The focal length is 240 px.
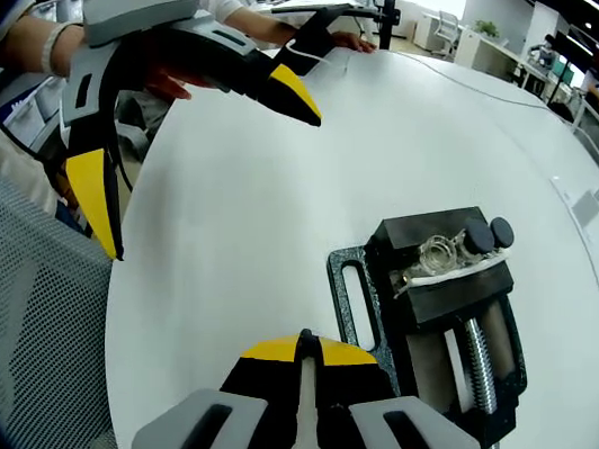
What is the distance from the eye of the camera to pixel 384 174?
0.663 feet

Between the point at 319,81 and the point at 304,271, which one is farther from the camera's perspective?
the point at 319,81

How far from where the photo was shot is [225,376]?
0.388ft

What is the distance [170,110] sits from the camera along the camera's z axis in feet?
0.957

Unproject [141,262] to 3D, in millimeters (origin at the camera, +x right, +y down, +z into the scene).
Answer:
(-128, 31, 161)

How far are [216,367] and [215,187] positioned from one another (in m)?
0.145

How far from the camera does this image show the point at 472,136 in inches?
9.61

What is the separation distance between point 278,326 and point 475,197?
0.693 ft

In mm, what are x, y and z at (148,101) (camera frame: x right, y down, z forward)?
(-515, -412, 609)

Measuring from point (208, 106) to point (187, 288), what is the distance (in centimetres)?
25.3

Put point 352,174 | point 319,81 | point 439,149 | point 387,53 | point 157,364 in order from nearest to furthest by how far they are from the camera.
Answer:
point 157,364 → point 352,174 → point 439,149 → point 319,81 → point 387,53

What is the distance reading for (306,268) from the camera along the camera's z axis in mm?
157

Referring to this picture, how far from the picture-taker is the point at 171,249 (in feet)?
0.548

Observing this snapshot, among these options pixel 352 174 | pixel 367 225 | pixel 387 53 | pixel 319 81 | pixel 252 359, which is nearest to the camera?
pixel 252 359

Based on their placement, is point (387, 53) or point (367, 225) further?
point (387, 53)

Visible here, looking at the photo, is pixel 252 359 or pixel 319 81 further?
pixel 319 81

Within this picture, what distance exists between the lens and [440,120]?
25.9cm

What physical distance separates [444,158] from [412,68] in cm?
31.2

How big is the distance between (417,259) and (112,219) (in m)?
0.146

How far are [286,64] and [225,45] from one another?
0.814 feet

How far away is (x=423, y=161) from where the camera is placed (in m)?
0.212

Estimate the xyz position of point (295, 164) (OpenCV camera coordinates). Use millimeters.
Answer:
(-4, -54, 211)

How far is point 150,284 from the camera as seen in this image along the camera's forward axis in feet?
0.495
